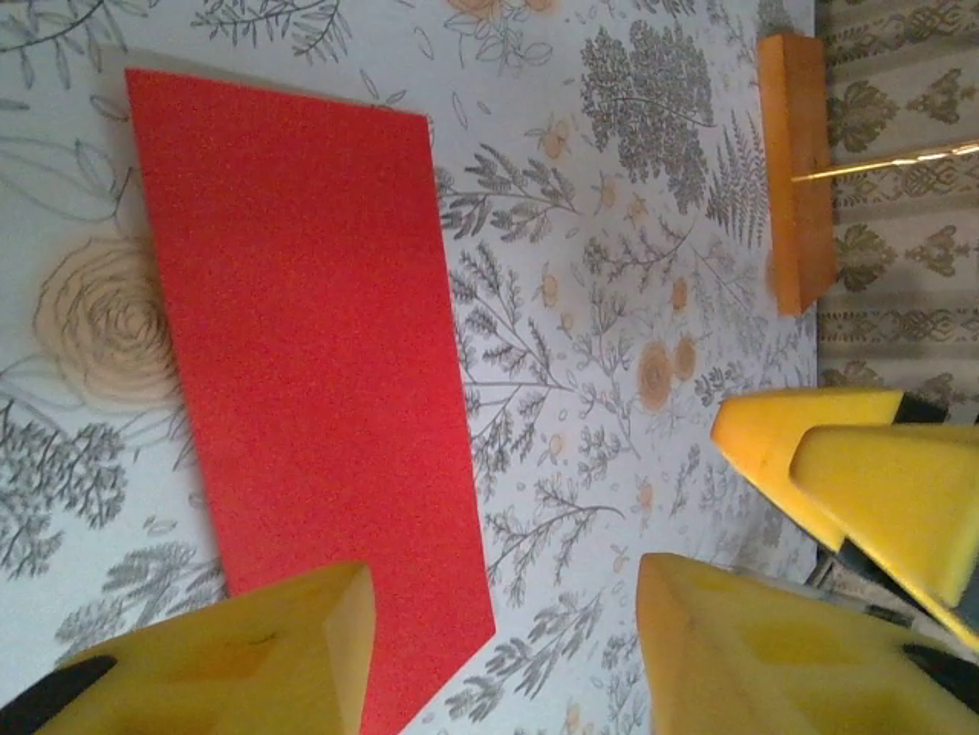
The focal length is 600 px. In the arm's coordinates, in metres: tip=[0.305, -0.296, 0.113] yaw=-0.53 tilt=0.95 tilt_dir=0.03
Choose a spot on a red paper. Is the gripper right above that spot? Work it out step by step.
Red paper: pixel (294, 210)
Spot straight below the gripper: (227, 504)
Gap right in the picture ~ 0.019 m
Gap up in the picture ~ 0.081 m
Picture right, in the arm's axes = (cos(yaw), sin(yaw)) = (cos(-0.53), sin(-0.53)) = (0.863, -0.506)
Picture up, in the arm's axes = (-sin(yaw), cos(yaw)) = (0.506, 0.863)
Move = gap right * picture right + gap up * picture up = 0.019 * (0.863, -0.506) + 0.081 * (0.506, 0.863) = (0.057, 0.060) m
Target = tip + move = (0.305, -0.296) + (0.057, 0.060) = (0.362, -0.236) m
Length of the move = sqrt(0.057**2 + 0.060**2) = 0.083 m
Lined up (within 0.02 m)? 0.083 >= 0.02, so no
